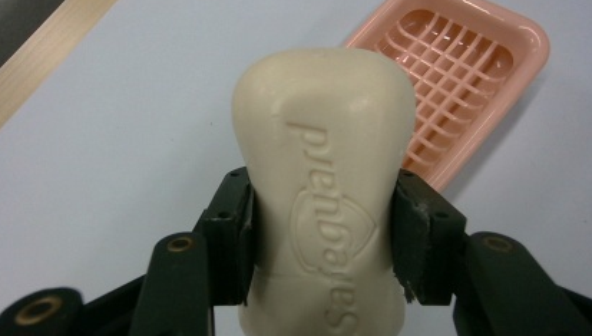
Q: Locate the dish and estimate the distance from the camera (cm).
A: 457,75, 16.8cm
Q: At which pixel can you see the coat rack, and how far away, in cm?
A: I don't see the coat rack anywhere in the frame.
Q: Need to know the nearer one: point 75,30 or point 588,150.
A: Point 588,150
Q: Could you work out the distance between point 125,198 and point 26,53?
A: 18.6cm
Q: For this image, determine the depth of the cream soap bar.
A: 8.0cm
